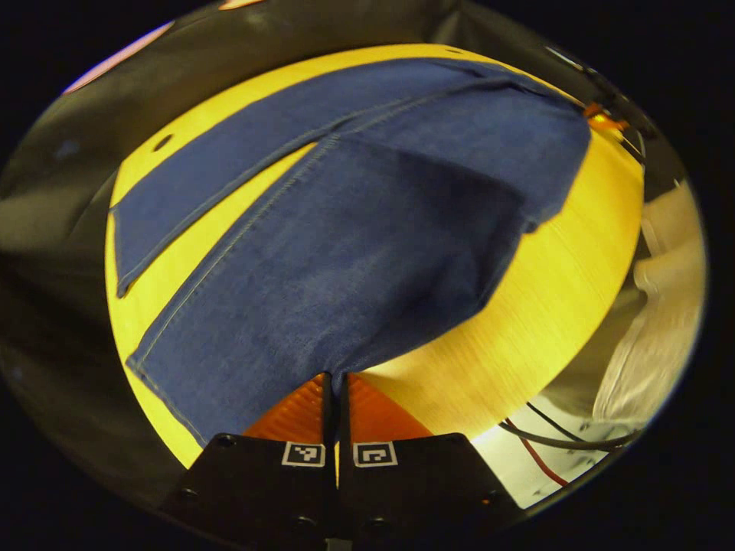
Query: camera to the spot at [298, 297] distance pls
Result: ~15.6 cm
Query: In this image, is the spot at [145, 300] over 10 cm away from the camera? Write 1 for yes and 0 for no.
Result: 1
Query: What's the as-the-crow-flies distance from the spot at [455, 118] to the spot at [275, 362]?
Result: ~30.8 cm
